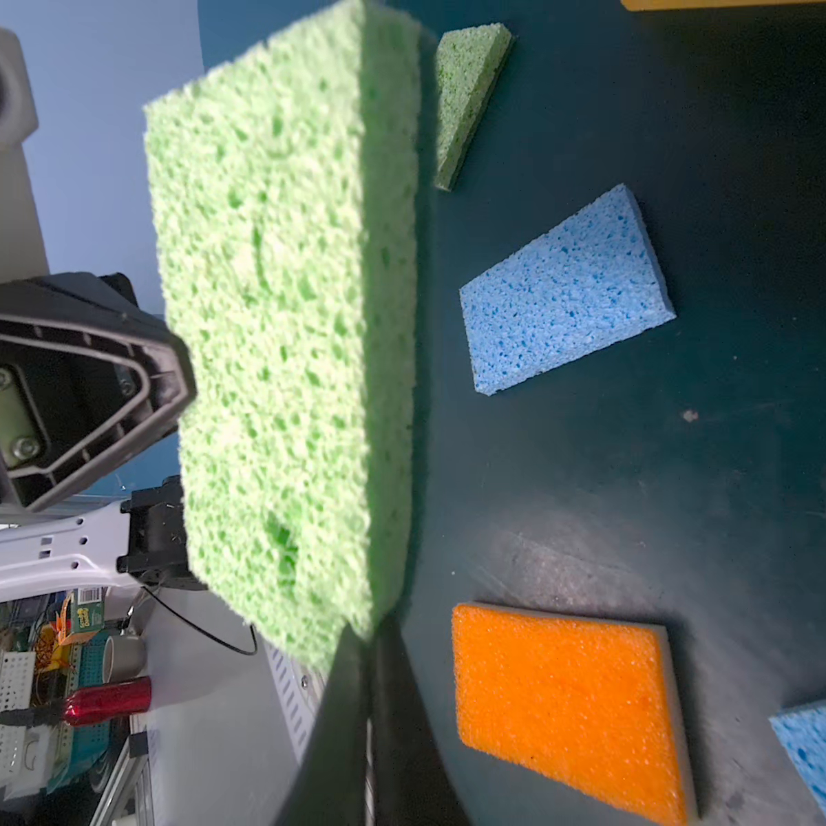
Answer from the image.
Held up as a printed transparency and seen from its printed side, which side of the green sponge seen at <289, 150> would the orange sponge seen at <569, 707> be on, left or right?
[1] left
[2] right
2
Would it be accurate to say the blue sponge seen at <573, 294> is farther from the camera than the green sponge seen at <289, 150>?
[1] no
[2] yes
2
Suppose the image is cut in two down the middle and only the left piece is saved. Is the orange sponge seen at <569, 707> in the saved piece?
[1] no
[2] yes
1
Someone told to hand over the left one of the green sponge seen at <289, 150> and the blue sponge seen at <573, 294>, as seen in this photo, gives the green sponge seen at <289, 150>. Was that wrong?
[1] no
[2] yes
1
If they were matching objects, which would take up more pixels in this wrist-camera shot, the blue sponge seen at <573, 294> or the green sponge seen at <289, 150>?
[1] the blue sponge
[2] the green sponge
2
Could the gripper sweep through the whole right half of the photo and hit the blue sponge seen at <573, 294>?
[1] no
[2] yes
2
